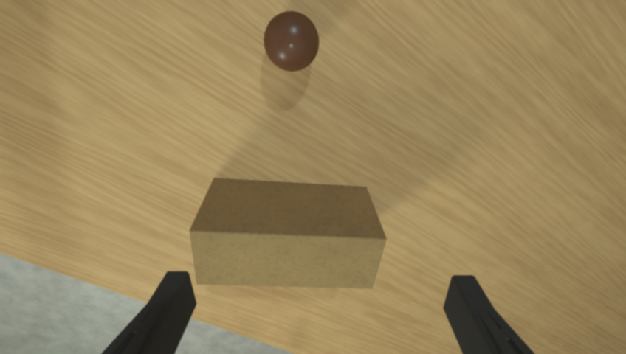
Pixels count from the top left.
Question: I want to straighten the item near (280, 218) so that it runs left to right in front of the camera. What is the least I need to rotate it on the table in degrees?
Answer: approximately 6°

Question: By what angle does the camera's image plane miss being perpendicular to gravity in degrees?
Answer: approximately 30°

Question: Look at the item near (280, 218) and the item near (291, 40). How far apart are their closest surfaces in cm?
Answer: approximately 11.8 cm

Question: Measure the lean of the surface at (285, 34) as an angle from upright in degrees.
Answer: approximately 67°

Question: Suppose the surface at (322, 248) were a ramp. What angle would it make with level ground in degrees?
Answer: approximately 0°

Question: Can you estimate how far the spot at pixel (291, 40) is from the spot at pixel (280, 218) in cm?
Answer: approximately 14.4 cm

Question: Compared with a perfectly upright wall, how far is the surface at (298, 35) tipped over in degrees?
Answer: approximately 66°

